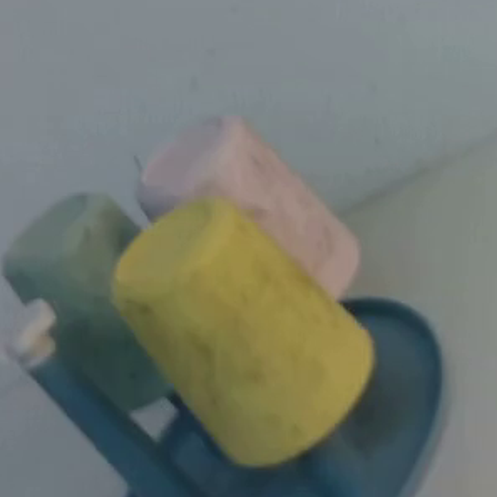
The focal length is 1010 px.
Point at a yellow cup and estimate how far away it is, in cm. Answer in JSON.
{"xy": [260, 352], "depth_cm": 36.3}
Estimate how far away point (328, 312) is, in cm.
38.7
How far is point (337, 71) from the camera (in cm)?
55.6
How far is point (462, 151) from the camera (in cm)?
58.3
